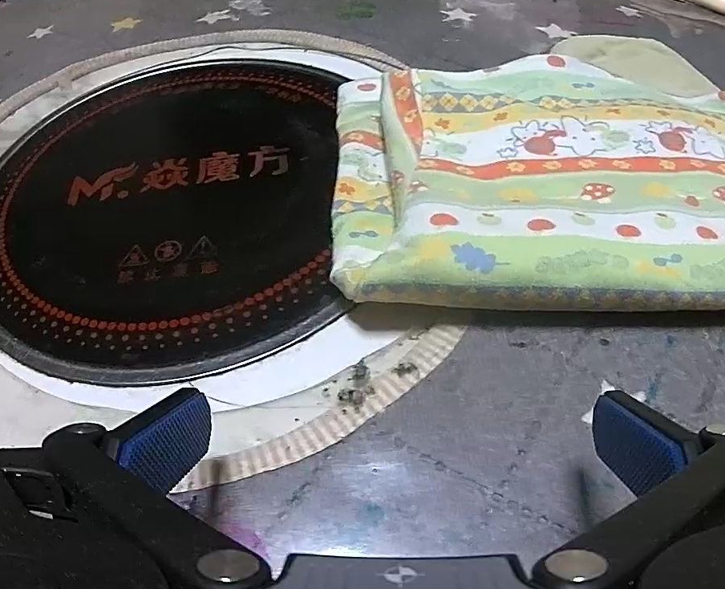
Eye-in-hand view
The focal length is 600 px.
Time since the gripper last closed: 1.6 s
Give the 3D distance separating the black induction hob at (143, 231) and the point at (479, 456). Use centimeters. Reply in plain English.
Roughly 16.9 cm.
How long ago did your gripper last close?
My gripper last closed 1.6 seconds ago.
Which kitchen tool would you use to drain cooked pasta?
A colander.
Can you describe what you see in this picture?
A folded, colourfully patterned cloth lies beside a round black glass panel with red markings, on a grey surface printed with stars, with two blue-padded gripper fingers in the foreground.
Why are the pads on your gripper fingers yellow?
They aren't yellow; the pads on my gripper fingers are blue.
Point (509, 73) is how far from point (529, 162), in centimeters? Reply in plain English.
Close to 6.7 cm.
